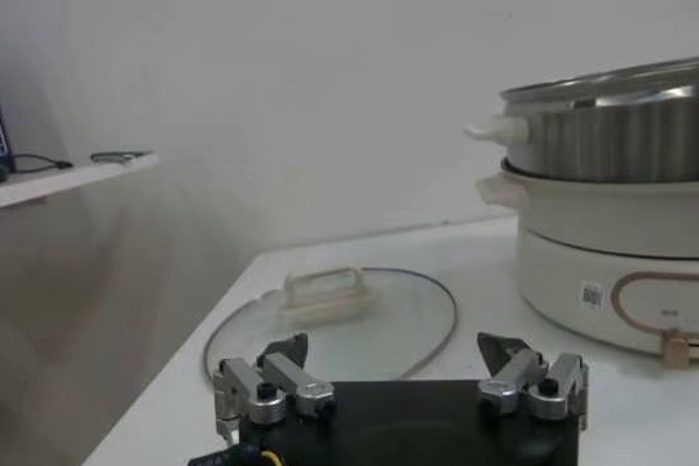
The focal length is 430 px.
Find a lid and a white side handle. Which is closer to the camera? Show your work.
Lid: at (375, 314), depth: about 49.4 cm
White side handle: at (504, 131), depth: about 37.0 cm
Comparison: 37.0 < 49.4
Closer to the camera: white side handle
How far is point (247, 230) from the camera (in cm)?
79.5
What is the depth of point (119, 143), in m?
0.758
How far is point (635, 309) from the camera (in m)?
0.327
